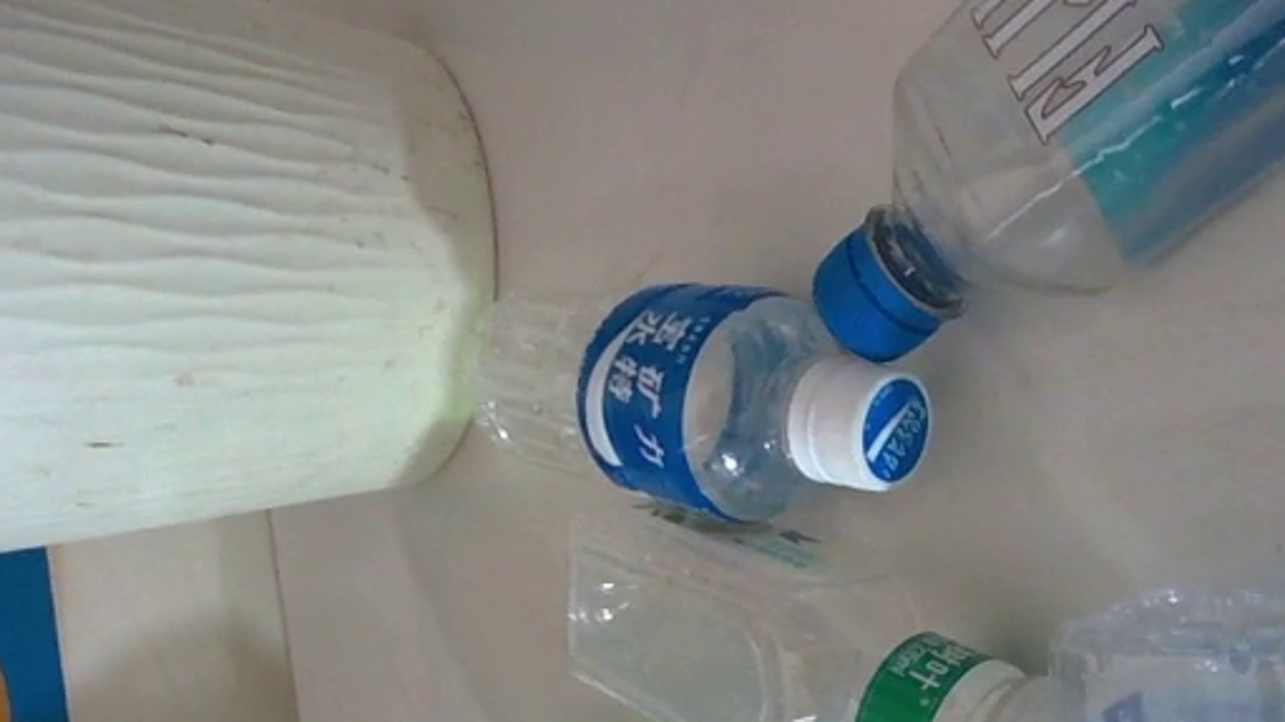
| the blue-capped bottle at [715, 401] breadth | 58mm |
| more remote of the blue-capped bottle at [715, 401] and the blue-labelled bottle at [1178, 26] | the blue-capped bottle |
